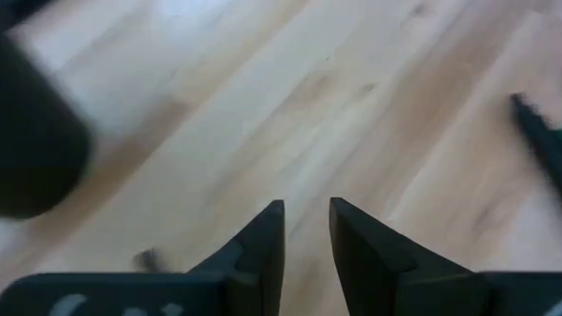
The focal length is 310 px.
the spot at pixel (51, 32) behind the spot at pixel (559, 163) (depth)	128 mm
the spot at pixel (276, 54) behind the spot at pixel (359, 170) (depth)	49 mm
the spot at pixel (172, 210) camera distance	170 mm
depth to the spot at pixel (446, 77)	181 mm
the spot at pixel (259, 109) distance from viewpoint	193 mm
